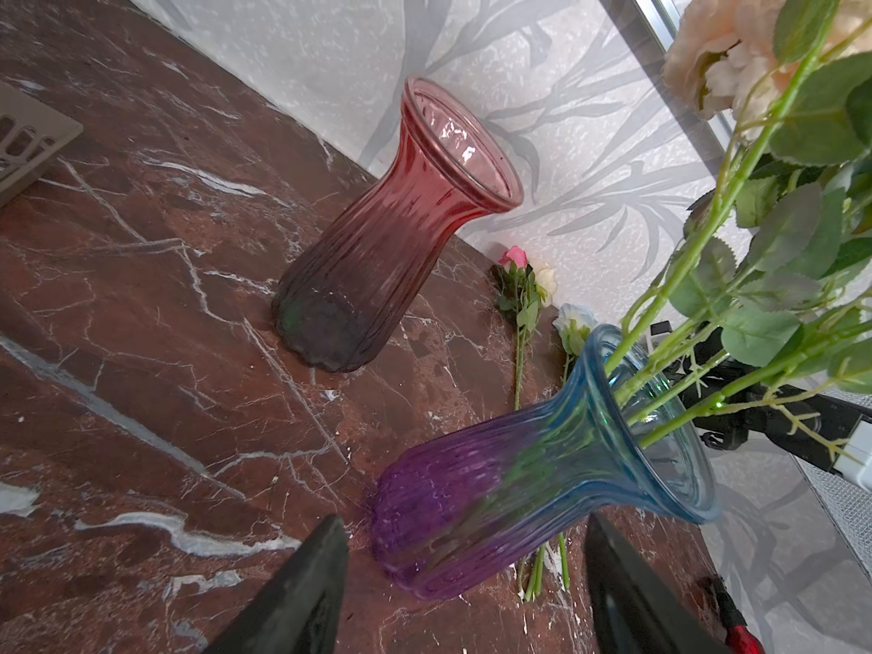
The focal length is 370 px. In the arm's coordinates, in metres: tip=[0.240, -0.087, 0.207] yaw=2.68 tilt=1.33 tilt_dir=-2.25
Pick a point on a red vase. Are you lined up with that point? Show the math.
Red vase: at (348, 289)
Spot straight below the gripper: (218, 636)
Gap right in the image: about -0.014 m, after correcting for the viewing angle (in raw pixels, the point is right of the landing spot)
Gap up in the image: about 0.182 m
Image right, in the arm's axes = (cos(yaw), sin(yaw)) = (cos(2.68), sin(2.68)) = (-0.895, 0.445)
Image up, in the arm's axes = (-sin(yaw), cos(yaw)) = (-0.445, -0.895)
Move = gap right * image right + gap up * image up = -0.014 * (-0.895, 0.445) + 0.182 * (-0.445, -0.895) = (-0.068, -0.169) m
Goal = tip + move = (0.240, -0.087) + (-0.068, -0.169) = (0.172, -0.256) m
Length of the move = sqrt((-0.068)^2 + (-0.169)^2) = 0.182 m
Lined up (within 0.02 m)? 0.182 >= 0.02, so no
